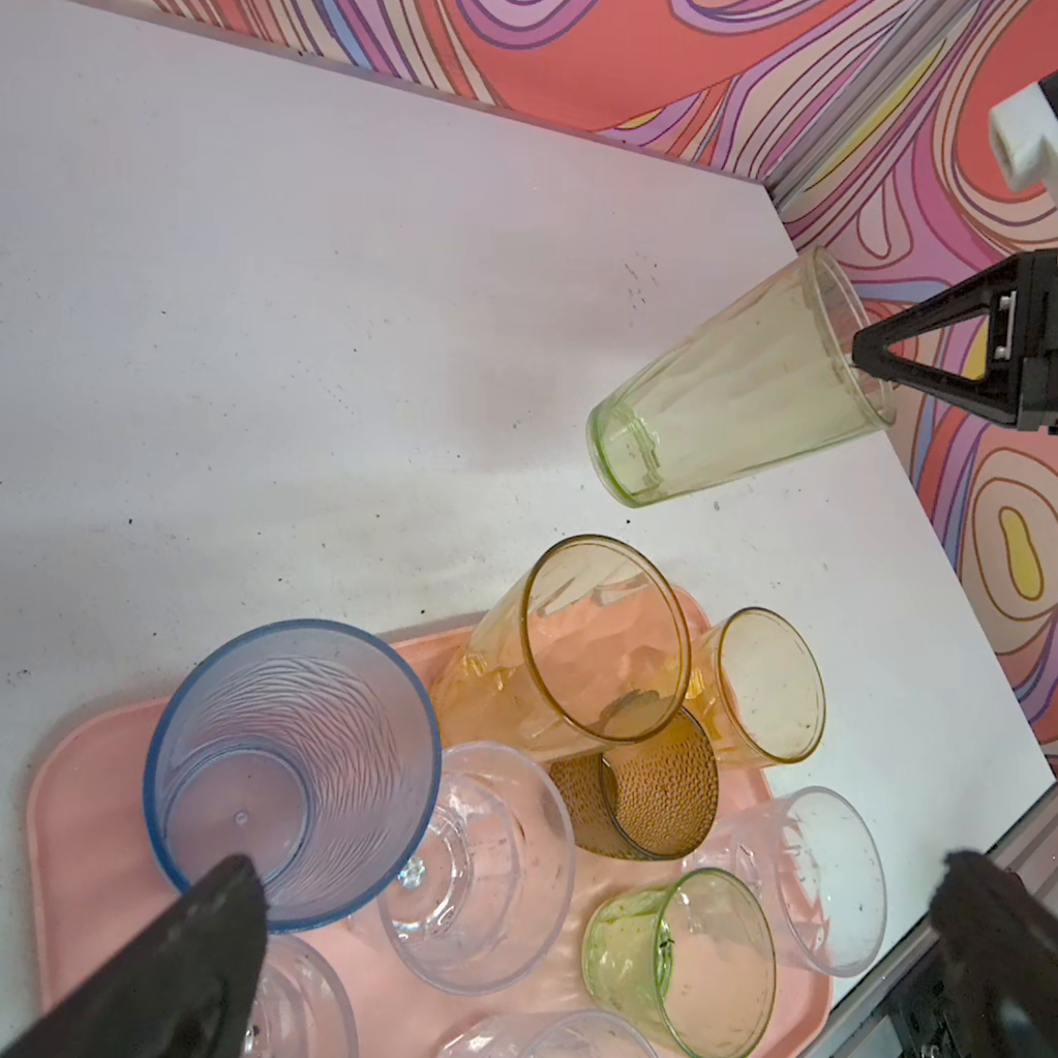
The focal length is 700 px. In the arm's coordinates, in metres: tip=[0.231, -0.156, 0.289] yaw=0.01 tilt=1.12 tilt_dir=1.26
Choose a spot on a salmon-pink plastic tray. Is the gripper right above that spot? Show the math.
Salmon-pink plastic tray: at (101, 890)
Where the gripper would land: (322, 942)
Gap right in the image ~ -0.054 m
Gap up in the image ~ 0.020 m
Image right, in the arm's axes = (cos(yaw), sin(yaw)) = (cos(0.01), sin(0.01)) = (1.000, 0.010)
Image up, in the arm's axes = (-sin(yaw), cos(yaw)) = (-0.010, 1.000)
Move = gap right * image right + gap up * image up = -0.054 * (1.000, 0.010) + 0.020 * (-0.010, 1.000) = (-0.054, 0.019) m
Goal = tip + move = (0.231, -0.156) + (-0.054, 0.019) = (0.177, -0.137) m
Distance to move = sqrt((-0.054)**2 + 0.019**2) = 0.057 m
Lined up (within 0.02 m)? 0.057 >= 0.02, so no
